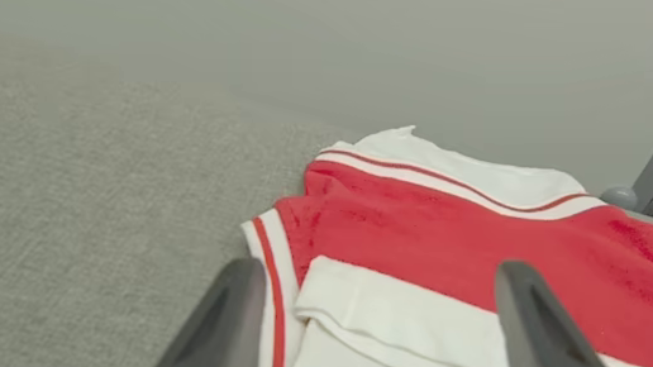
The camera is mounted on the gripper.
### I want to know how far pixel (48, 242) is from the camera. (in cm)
22 cm

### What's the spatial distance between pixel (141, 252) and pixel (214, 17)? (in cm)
47 cm

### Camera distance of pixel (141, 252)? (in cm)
23 cm

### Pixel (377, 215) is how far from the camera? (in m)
0.26 m

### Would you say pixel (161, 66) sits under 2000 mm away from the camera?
yes

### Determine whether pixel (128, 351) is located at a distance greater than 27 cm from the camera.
no

